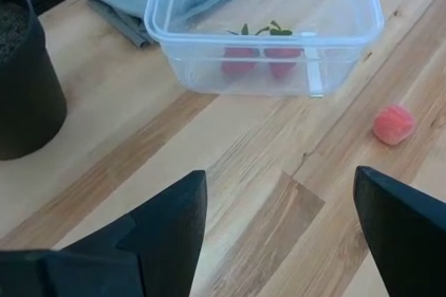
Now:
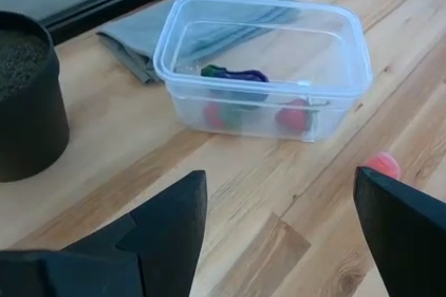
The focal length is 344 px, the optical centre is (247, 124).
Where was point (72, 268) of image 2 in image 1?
on the gripper
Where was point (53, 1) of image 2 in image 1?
out of view
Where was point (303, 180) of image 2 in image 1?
[313, 137]
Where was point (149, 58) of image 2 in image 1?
[141, 19]
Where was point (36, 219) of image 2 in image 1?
[43, 195]
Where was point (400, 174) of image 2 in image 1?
[414, 125]
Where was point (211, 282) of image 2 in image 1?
[225, 246]
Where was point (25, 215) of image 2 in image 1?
[32, 191]
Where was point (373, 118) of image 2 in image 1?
[384, 68]
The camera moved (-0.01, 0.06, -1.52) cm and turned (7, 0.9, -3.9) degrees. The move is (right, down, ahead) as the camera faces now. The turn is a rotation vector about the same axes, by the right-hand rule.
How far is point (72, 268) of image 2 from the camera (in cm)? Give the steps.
Same point in image 1: it moves with the camera, so can't triangulate
Estimated depth ≈ 4.1 cm
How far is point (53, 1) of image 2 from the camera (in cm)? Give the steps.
Same point in image 1: out of view, so can't triangulate
Estimated depth ≈ 197.0 cm
